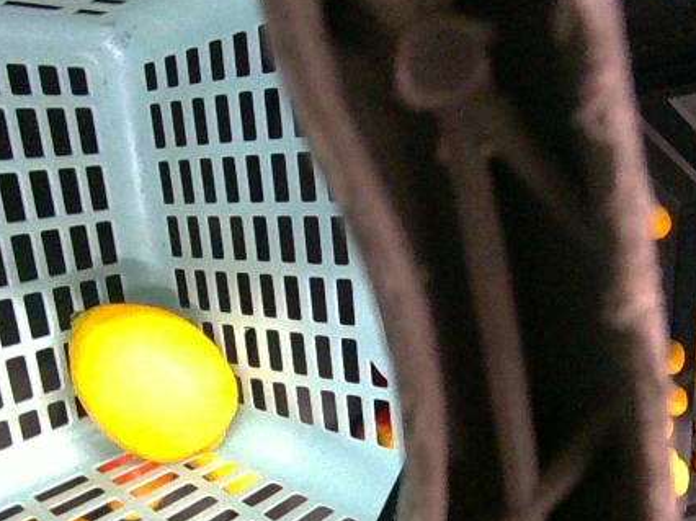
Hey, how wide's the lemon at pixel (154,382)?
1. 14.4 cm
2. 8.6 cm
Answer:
2
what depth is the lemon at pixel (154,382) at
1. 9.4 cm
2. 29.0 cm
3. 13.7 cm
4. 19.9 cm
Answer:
2
